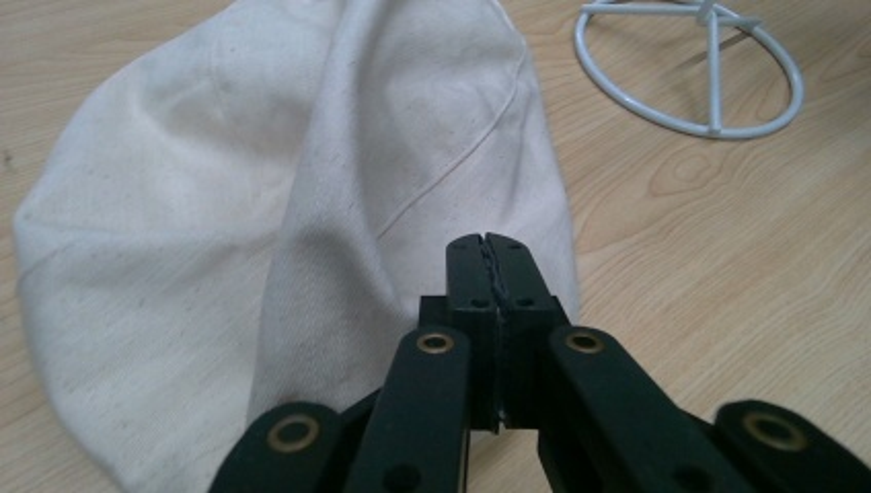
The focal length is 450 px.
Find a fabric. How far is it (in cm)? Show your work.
Pixel: (204, 282)
Opposite edges: (29, 336), (538, 96)
Apparent span = sqrt((538 - 29)^2 + (336 - 96)^2) = 563 px
Real span ≈ 21.3 cm
Depth = focal length * real span / apparent span = 450 * 21.3 / 563 = 17.0 cm
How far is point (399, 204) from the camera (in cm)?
17.7
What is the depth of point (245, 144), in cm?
18.3
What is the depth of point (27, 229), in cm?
14.9
